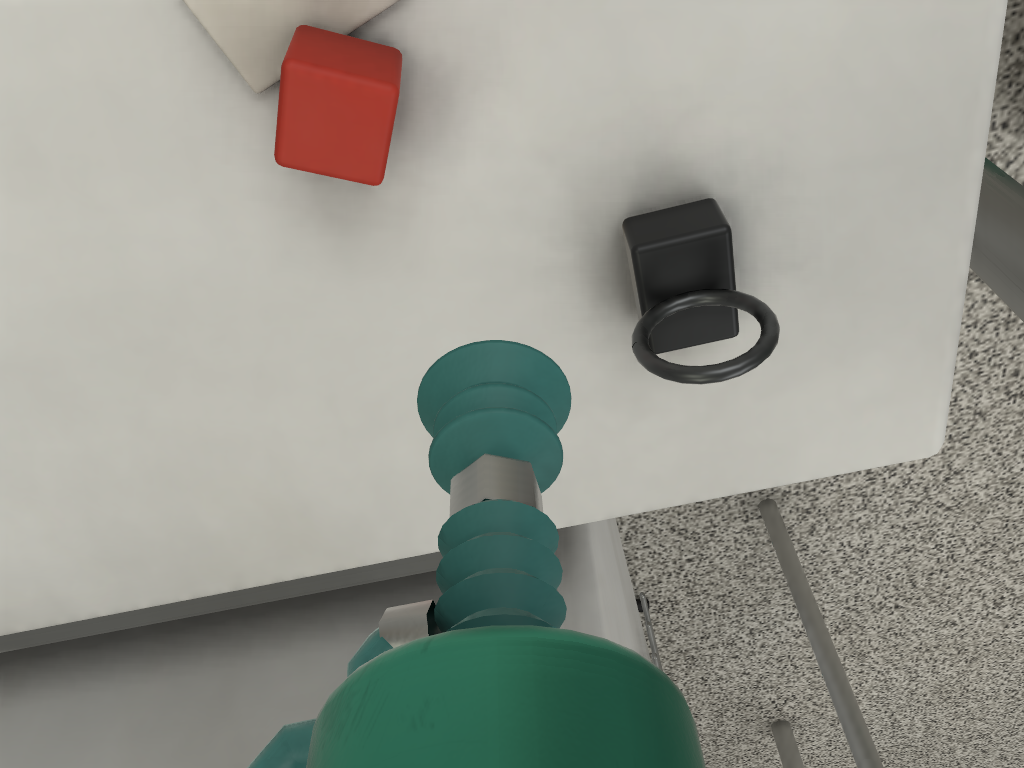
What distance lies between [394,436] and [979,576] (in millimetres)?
1817

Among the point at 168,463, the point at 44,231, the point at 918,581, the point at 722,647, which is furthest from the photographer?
the point at 722,647

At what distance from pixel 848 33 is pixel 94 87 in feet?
0.820

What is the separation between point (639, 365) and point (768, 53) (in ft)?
0.437

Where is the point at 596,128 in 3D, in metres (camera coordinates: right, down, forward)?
(0.030, -0.090, 0.270)

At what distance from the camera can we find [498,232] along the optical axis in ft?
0.965

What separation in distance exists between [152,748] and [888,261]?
0.621 m

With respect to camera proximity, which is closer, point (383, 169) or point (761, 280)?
point (383, 169)

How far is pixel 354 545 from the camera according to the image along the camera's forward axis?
15.94 inches

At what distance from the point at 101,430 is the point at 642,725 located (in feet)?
1.131

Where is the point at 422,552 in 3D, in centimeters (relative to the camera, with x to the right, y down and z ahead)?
(-4.8, 9.0, 41.1)

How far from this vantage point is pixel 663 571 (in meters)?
1.684

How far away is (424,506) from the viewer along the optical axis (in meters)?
0.388

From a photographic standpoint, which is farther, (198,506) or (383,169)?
(198,506)

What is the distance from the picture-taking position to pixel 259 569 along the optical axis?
414 mm

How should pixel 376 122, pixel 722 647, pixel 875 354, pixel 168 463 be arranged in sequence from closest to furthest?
pixel 376 122
pixel 875 354
pixel 168 463
pixel 722 647

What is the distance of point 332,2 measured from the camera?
0.239 metres

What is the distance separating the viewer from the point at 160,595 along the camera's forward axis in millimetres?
425

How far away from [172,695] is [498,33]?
23.76 inches

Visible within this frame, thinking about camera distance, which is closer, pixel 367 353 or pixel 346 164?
pixel 346 164

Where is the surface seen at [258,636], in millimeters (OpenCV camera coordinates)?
(-218, 217, 662)

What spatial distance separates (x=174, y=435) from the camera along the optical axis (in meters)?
0.352

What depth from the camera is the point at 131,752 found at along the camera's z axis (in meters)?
0.605
